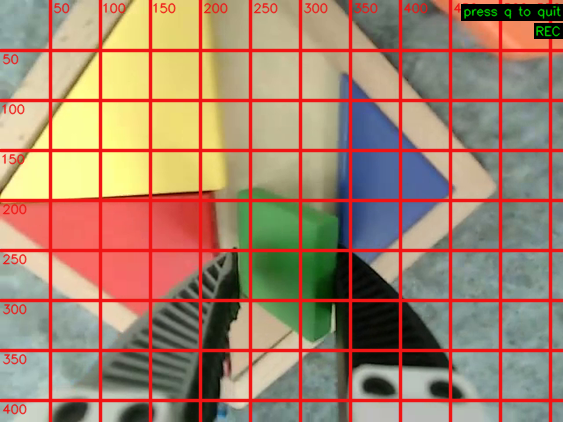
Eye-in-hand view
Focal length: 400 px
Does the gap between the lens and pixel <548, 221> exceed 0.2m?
no
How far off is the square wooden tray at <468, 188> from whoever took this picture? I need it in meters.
0.116
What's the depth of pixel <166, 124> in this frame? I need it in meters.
0.107
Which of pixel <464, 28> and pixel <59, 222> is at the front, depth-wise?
pixel <464, 28>
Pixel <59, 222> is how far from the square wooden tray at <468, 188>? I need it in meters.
0.120
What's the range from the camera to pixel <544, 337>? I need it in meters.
0.141
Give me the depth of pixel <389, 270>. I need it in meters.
0.129
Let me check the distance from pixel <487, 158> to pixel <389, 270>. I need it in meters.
0.044
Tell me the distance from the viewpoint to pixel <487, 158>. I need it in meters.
0.112
